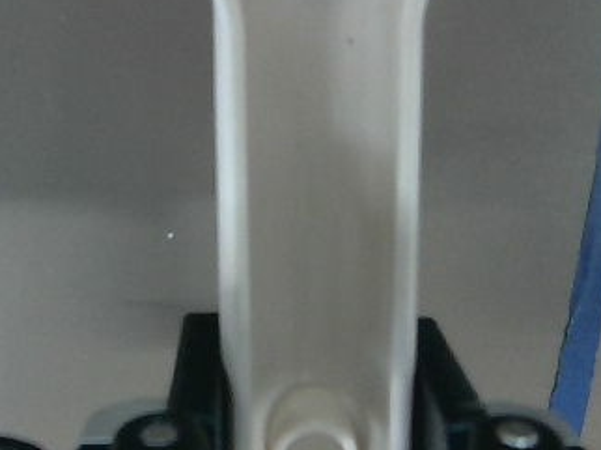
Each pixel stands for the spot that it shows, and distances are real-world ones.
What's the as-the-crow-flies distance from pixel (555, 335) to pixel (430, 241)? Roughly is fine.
About 0.04 m

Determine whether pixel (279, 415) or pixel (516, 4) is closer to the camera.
Pixel (279, 415)

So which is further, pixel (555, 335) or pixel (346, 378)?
Pixel (555, 335)

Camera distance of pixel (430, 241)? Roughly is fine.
About 0.21 m

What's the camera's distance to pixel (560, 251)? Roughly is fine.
About 0.21 m

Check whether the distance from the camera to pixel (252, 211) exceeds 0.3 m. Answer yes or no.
No

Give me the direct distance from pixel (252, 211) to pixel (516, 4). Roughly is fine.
About 0.08 m

